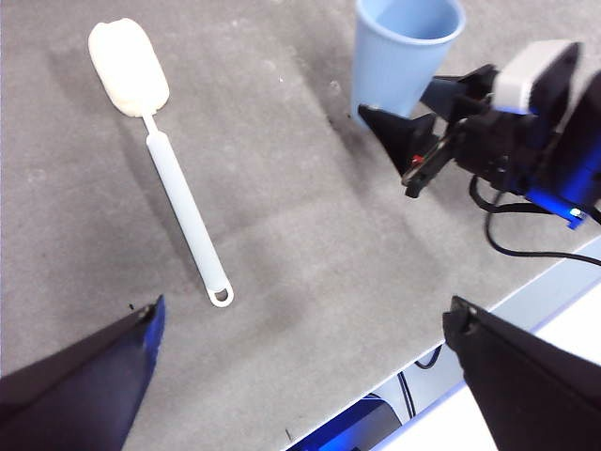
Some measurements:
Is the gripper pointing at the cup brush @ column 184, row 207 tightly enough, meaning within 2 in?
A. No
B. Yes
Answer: A. No
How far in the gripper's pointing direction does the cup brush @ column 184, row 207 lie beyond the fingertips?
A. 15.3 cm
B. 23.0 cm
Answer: B. 23.0 cm
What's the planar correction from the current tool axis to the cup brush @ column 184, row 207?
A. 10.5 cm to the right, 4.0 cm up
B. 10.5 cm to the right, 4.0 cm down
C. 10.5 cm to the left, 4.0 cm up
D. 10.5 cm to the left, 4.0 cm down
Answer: D. 10.5 cm to the left, 4.0 cm down
